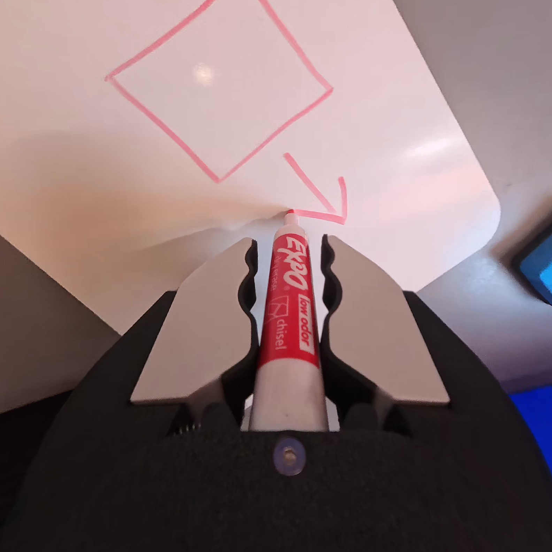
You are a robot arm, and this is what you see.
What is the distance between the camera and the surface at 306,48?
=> Depth: 5.0 in.
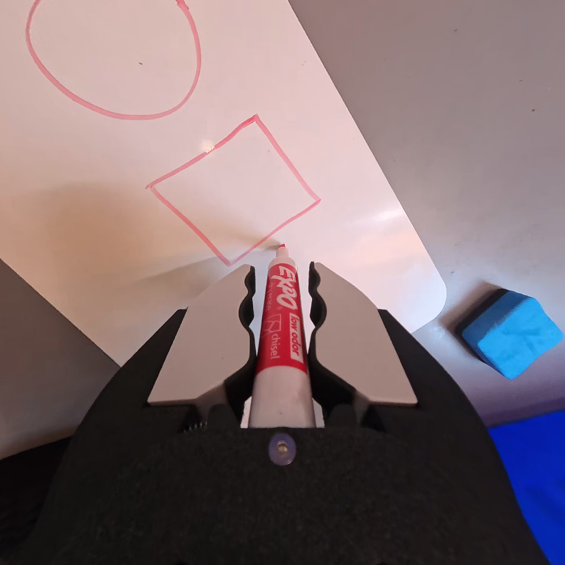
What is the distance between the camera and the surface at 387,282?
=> Depth: 6.9 in.
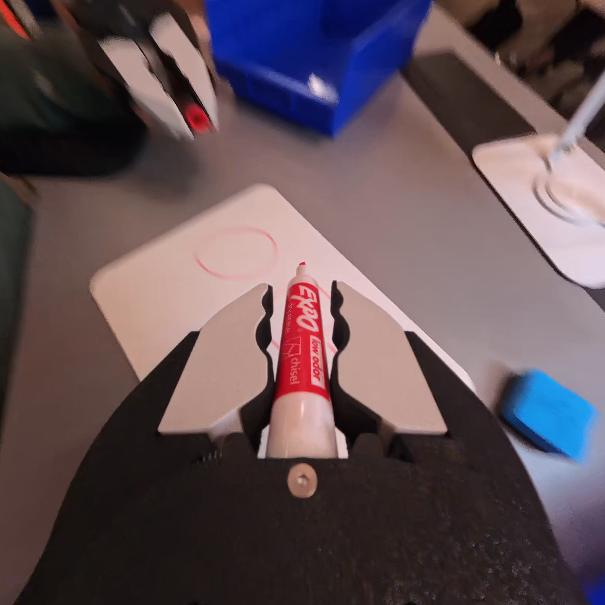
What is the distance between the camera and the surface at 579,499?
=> Depth: 7.6 in.
